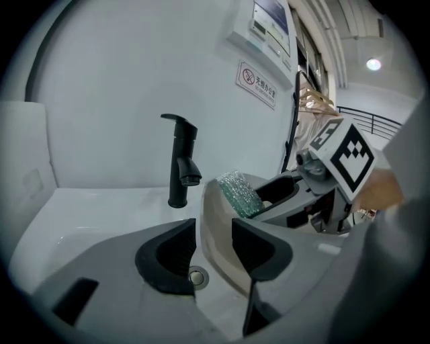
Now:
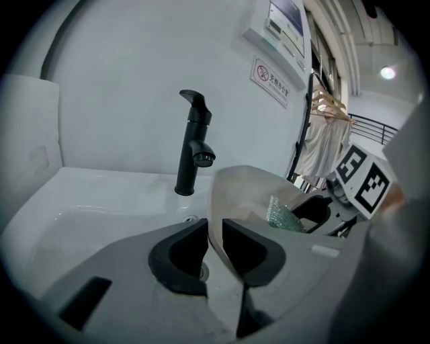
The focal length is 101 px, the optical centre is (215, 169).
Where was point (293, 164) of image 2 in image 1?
[284, 162]
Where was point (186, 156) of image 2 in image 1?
[175, 171]
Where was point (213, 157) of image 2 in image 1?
[200, 177]
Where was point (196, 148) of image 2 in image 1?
[183, 168]
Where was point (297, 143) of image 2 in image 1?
[287, 142]
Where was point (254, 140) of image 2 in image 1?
[243, 145]
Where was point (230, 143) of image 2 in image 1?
[220, 150]
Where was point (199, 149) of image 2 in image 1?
[185, 170]
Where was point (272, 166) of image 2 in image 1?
[263, 167]
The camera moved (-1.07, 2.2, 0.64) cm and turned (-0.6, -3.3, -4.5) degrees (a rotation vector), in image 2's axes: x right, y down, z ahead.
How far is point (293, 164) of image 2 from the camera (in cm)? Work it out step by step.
Same point in image 1: (284, 162)
Lens distortion: too large to triangulate
Estimated depth: about 50.5 cm
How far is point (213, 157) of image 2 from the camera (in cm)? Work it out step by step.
Same point in image 1: (200, 177)
Lens distortion: small
With the camera's turn undone = (200, 177) rotated by (0.6, 3.3, 4.5) degrees = (205, 175)
Shift in y = 175 - 157 = 18 px
Pixels from centre = 175 - 169 = 6 px
Depth = (focal length * move down - pixels from centre * move ahead) / shift = (101 * 2.2 - 6 * 0.64) / 18 = (222.2 - 3.84) / 18 = 218.36 / 18 = 12.1 cm
